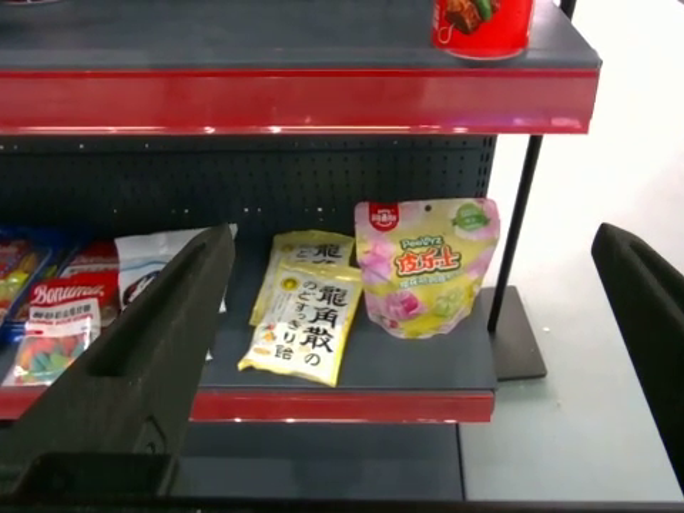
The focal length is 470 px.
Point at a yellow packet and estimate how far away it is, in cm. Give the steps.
Pixel: (308, 307)
Edge pixels: (267, 310), (347, 332)
Apparent size = √((347 - 267)² + (332 - 310)²) = 83 px
Physical size ≈ 11.8 cm
Distance = focal length × physical size / apparent size = 470 × 11.8 / 83 = 66.8 cm
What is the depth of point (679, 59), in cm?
226.4
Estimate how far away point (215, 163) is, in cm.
72.6
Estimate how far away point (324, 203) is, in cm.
76.7
